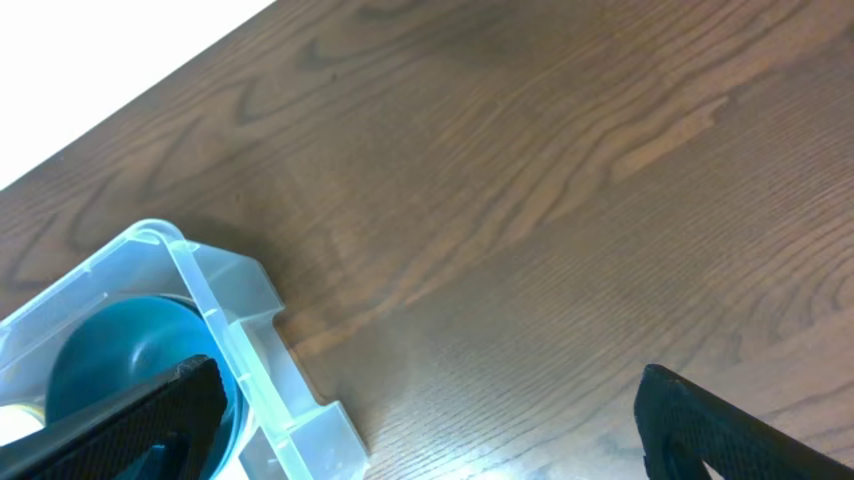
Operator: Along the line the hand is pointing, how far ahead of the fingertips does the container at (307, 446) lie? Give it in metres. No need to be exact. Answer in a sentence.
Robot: The container at (307, 446) lies ahead of the gripper tips, along the gripper axis, by 0.15 m.
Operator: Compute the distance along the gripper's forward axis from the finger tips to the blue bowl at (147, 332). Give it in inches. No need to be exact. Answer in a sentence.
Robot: The fingertips would draw level with the blue bowl at (147, 332) after a forward move of 10 in.
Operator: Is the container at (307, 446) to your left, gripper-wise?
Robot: yes
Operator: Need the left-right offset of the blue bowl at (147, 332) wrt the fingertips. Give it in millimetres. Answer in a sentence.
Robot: To line the gripper up with the blue bowl at (147, 332), it needs to move 251 mm to the left.
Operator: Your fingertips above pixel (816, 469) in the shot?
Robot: Yes.
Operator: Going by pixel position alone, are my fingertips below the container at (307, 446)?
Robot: No.
